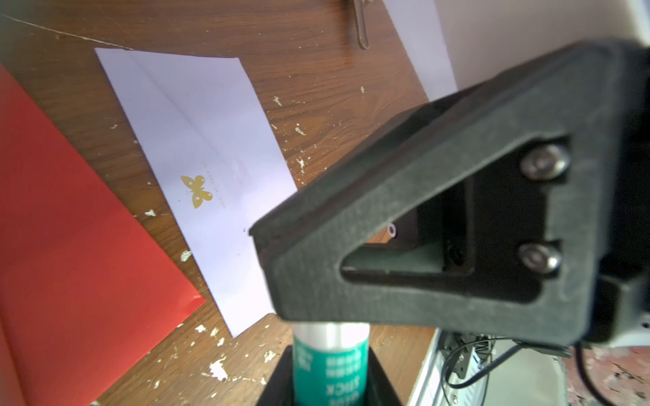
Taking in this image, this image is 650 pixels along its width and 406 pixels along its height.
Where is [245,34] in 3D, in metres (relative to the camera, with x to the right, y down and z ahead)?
(-0.084, -0.181, 0.237)

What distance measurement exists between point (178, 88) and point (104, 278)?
14.3cm

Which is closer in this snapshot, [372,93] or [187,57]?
[187,57]

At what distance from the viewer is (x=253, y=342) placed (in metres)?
0.185

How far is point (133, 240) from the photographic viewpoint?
0.498ft

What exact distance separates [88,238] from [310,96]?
24.0cm

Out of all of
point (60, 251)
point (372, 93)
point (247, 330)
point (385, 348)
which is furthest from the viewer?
point (372, 93)

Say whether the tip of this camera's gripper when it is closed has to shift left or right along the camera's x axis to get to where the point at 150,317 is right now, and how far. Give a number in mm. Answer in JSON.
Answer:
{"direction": "left", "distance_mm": 115}

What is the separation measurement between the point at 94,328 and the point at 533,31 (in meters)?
0.646

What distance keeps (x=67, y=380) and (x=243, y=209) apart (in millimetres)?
137

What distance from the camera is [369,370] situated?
67mm

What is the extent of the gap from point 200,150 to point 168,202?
49mm

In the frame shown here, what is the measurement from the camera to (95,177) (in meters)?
0.146

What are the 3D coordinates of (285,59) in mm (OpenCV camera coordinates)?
(-47, -175, 265)

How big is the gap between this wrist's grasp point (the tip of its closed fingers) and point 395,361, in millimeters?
232

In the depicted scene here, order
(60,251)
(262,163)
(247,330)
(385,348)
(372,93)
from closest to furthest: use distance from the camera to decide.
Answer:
(60,251) → (247,330) → (262,163) → (385,348) → (372,93)

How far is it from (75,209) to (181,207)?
0.055 m

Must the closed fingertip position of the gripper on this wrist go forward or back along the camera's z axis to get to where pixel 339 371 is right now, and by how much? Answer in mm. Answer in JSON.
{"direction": "back", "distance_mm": 37}

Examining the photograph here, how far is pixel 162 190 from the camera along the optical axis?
16.7cm

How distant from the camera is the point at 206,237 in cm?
17.9

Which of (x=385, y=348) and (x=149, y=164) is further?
(x=385, y=348)

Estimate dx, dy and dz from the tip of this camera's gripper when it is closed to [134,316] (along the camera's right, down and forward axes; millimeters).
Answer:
(-122, 6, 49)

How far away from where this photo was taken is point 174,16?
7.77 inches

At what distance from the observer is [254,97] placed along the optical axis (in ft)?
0.753

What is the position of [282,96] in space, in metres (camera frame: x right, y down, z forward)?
(-0.048, -0.127, 0.251)

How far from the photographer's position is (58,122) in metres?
0.141

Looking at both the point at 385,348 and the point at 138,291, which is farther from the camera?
the point at 385,348
